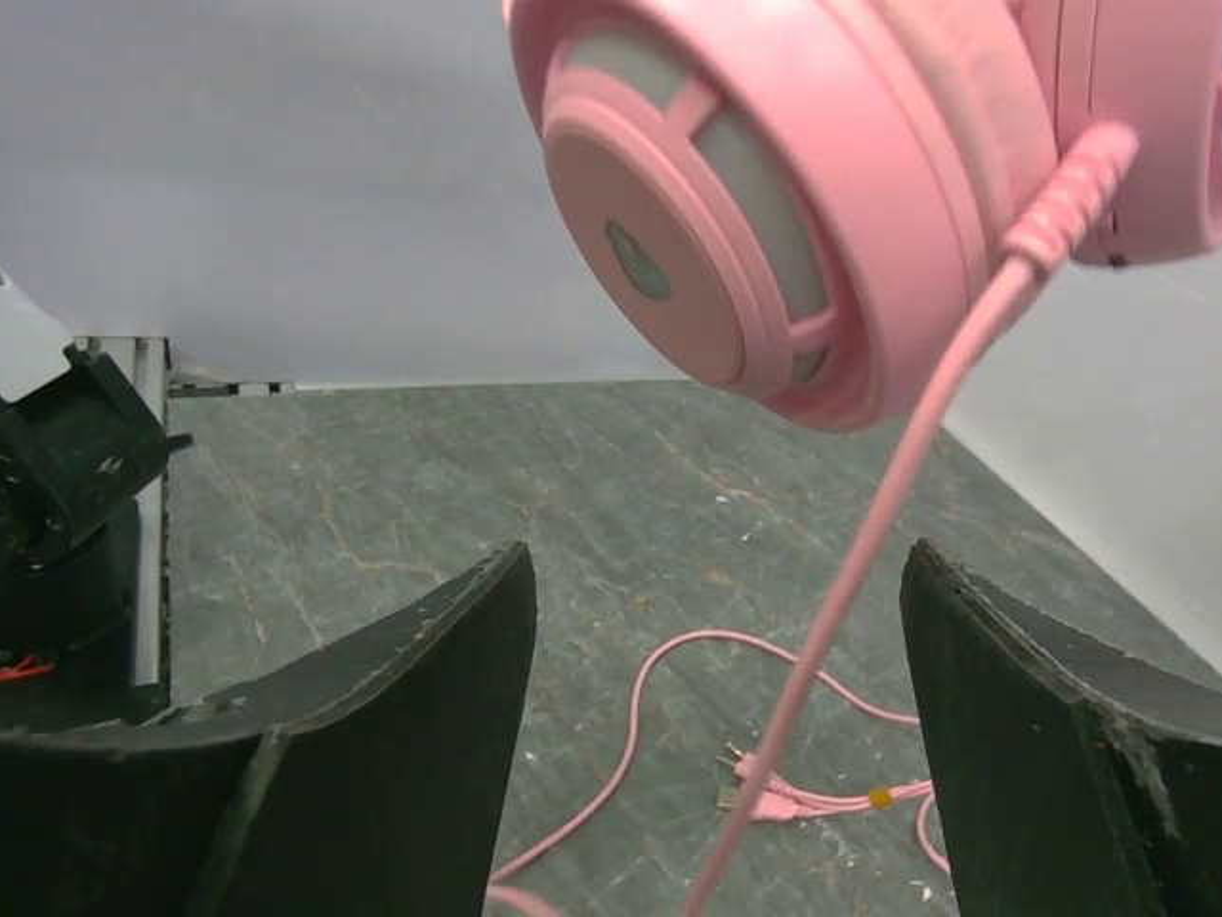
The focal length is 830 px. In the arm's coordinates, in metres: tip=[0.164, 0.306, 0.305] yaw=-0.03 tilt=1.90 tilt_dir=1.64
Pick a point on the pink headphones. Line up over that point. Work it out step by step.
Pink headphones: pixel (806, 148)
Where the gripper would land: (718, 553)
Gap right in the picture ≈ -0.008 m (as if seen from straight overhead; perspective puts the point's pixel right of the landing spot)
Gap up in the picture ≈ -0.006 m (as if seen from straight overhead; perspective puts the point's pixel above the landing spot)
Picture right, in the arm's axes = (cos(yaw), sin(yaw)) = (cos(-0.03), sin(-0.03)) = (1.000, -0.030)
Picture up, in the arm's axes = (-sin(yaw), cos(yaw)) = (0.030, 1.000)
Move = gap right × picture right + gap up × picture up = -0.008 × (1.000, -0.030) + (-0.006) × (0.030, 1.000) = (-0.008, -0.006) m
Target = tip + move = (0.164, 0.306) + (-0.008, -0.006) = (0.156, 0.300) m
Length of the move = √((-0.008)² + (-0.006)²) = 0.010 m
Already lined up (within 0.02 m)? 0.010 < 0.02, so yes
